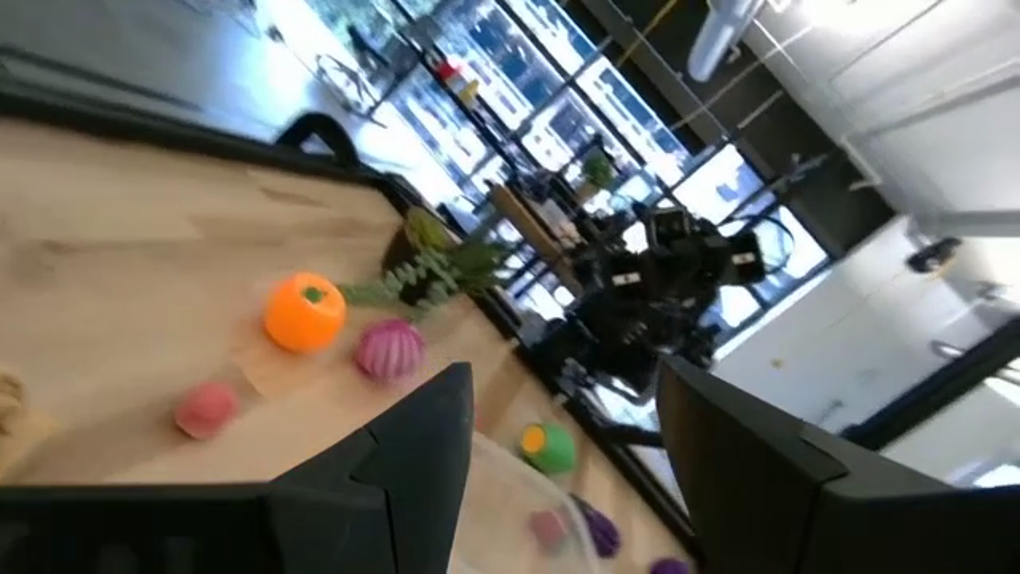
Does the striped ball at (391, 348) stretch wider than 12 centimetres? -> No.
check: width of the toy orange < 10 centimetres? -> Yes.
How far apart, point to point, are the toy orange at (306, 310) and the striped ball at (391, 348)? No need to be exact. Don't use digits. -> Eight centimetres.
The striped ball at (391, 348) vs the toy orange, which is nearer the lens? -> The toy orange.
